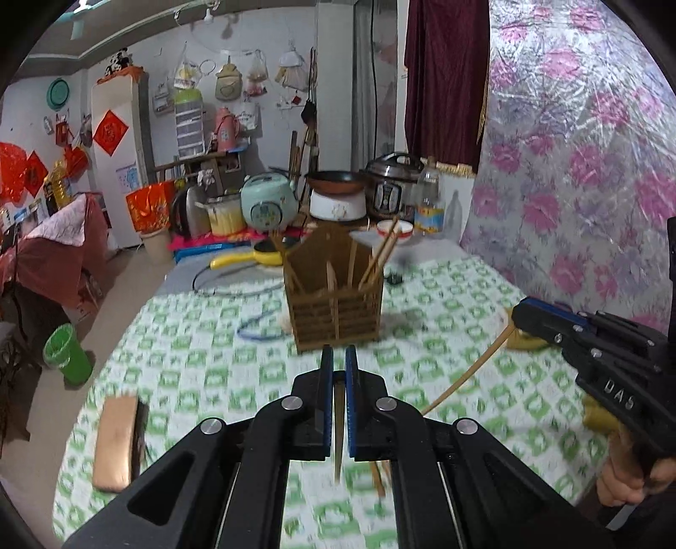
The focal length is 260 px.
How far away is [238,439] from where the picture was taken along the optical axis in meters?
0.067

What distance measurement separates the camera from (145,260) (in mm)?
1787

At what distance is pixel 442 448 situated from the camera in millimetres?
64

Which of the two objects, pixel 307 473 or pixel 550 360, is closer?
pixel 307 473

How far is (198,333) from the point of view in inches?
18.04

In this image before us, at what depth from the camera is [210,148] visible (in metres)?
1.712

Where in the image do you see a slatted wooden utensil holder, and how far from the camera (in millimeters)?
[336, 317], 402 millimeters

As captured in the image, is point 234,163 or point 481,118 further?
point 234,163

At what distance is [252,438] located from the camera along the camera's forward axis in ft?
0.204

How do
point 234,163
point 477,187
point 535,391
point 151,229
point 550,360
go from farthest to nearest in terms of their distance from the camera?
1. point 234,163
2. point 151,229
3. point 477,187
4. point 550,360
5. point 535,391

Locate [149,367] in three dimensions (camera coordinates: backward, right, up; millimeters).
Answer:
(-370, -350, -147)

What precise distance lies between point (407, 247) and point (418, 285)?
0.222m

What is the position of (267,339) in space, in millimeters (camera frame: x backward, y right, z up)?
(-448, -129, -94)

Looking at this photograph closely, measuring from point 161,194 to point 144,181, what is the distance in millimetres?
557

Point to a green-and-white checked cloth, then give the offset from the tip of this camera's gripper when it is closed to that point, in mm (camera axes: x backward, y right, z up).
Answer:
[444, 304], offset (-395, 225, -2)

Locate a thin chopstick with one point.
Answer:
[338,427]

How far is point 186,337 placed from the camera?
0.451m

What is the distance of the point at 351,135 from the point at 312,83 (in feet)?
2.053

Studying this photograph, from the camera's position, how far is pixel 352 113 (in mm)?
1946

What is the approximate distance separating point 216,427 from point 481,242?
0.901 meters
